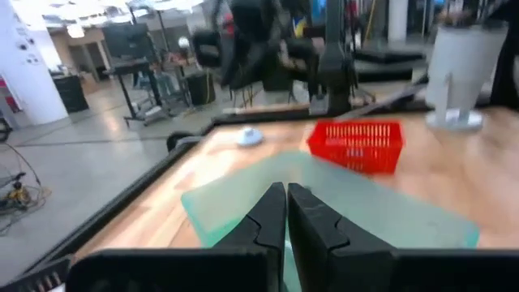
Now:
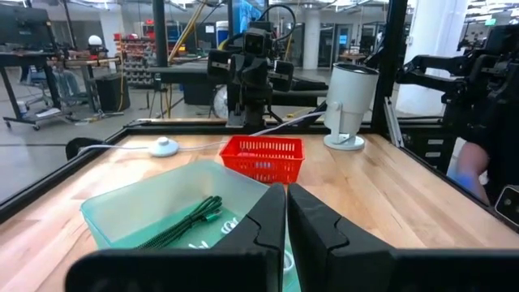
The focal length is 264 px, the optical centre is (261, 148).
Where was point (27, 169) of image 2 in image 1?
[142, 160]
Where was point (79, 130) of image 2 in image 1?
[177, 124]
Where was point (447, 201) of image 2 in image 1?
out of view
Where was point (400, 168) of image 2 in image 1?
out of view
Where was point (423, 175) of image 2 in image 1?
out of view
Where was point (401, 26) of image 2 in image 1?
out of view
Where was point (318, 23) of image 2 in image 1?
out of view
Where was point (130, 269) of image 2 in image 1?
on the gripper
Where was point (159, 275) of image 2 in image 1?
on the gripper
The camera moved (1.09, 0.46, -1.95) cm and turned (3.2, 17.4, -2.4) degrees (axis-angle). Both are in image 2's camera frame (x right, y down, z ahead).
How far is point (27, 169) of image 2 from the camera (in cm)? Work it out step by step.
Same point in image 1: (142, 160)
Lens distortion: small
Without the rotation = (142, 160) rotated by (-3.2, -17.4, 2.4) degrees = (24, 171)
Parallax in x = 24 - 27 = -3 px, too small to triangulate
Estimated depth ≈ 187.8 cm
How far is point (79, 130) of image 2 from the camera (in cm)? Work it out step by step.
Same point in image 1: (177, 124)
Lens distortion: small
Without the rotation = (177, 124) rotated by (-3.2, -17.4, 2.4) degrees = (77, 130)
Parallax in x = 77 - 79 = -2 px, too small to triangulate
Estimated depth ≈ 253.9 cm
